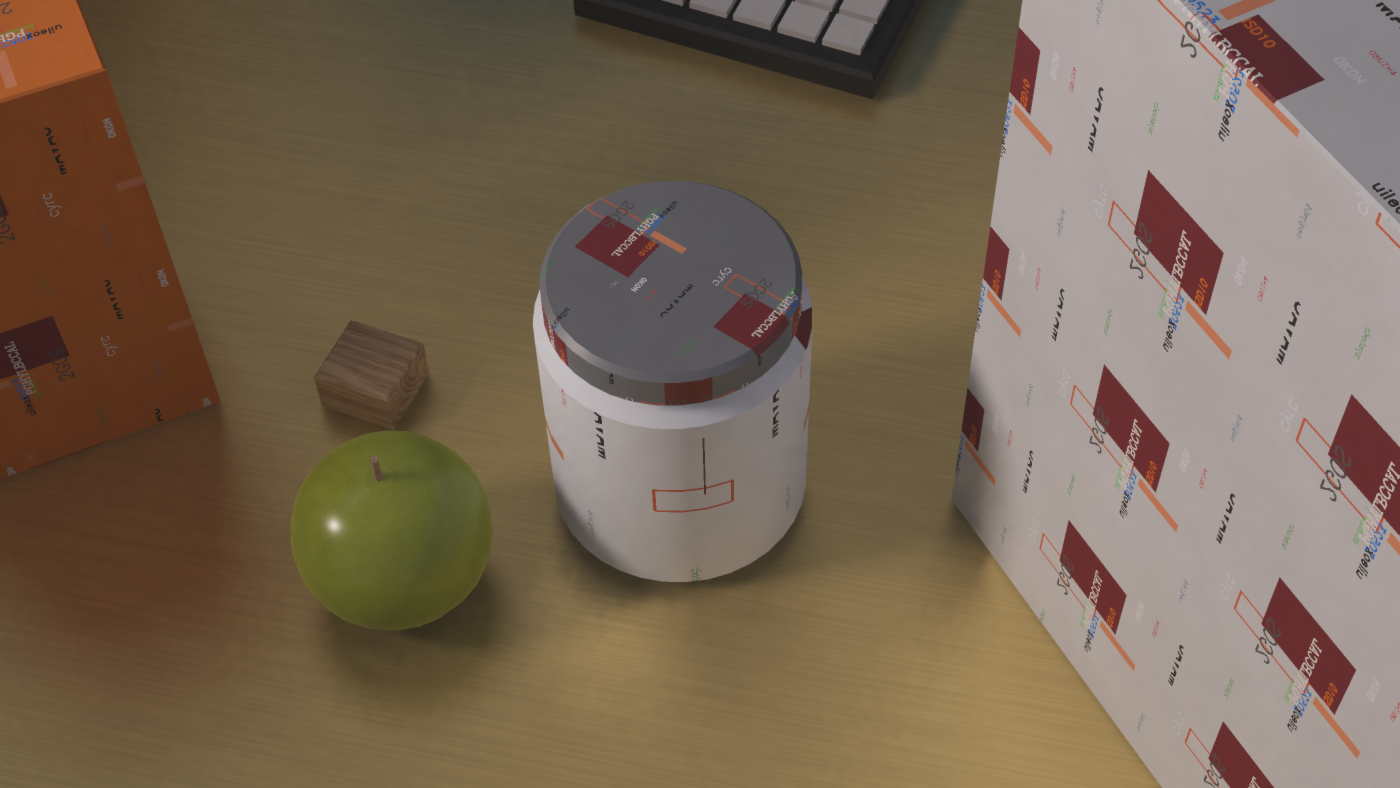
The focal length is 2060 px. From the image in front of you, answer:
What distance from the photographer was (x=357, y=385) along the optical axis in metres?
0.712

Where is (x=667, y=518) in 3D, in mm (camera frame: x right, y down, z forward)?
(-10, 39, 646)

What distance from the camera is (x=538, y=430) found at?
722mm

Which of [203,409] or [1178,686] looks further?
[203,409]

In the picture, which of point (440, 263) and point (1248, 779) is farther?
point (440, 263)

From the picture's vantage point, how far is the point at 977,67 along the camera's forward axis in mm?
825

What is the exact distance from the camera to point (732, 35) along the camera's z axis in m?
0.819

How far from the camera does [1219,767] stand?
0.592 meters

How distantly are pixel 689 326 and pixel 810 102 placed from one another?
235mm

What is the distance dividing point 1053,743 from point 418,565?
206mm

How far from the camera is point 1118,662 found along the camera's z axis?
2.059ft

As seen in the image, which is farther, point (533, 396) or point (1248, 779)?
point (533, 396)

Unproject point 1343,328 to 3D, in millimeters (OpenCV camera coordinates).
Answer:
(140, -14, 448)

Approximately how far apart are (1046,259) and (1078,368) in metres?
0.033

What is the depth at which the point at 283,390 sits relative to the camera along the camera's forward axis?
73.4cm

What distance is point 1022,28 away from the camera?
52.5 cm

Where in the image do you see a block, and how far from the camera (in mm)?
(372, 374), 715 mm
